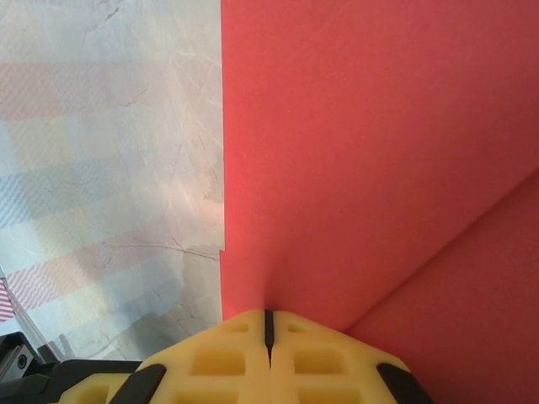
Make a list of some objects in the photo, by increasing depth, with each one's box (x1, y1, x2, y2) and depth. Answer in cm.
red paper sheet: [349, 173, 539, 403]; 5.7 cm
red paper sheet: [221, 0, 539, 330]; 6.0 cm

